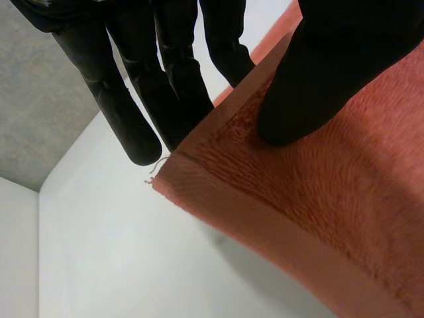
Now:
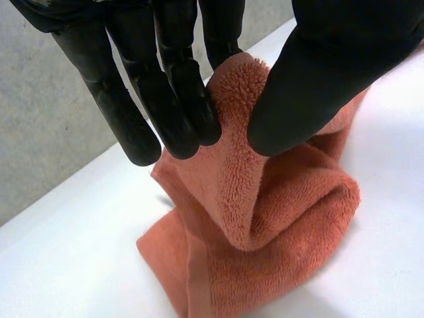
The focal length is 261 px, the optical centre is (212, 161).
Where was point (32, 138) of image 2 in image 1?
[60, 67]
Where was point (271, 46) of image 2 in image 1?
out of view
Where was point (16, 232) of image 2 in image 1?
[78, 157]
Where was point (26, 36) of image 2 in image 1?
out of view
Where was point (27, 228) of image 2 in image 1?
[86, 151]
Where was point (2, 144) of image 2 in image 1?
[37, 79]
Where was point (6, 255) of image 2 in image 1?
[79, 174]
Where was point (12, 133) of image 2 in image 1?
[41, 65]
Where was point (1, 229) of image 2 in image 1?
[63, 159]
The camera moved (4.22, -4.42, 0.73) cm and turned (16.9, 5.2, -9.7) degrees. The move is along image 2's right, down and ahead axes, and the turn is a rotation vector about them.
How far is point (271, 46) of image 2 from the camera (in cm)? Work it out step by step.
Match in image 1: out of view, so can't triangulate
Estimated depth ≈ 77.6 cm
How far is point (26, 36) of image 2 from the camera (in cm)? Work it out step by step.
Match in image 1: out of view, so can't triangulate
Estimated depth ≈ 55.4 cm
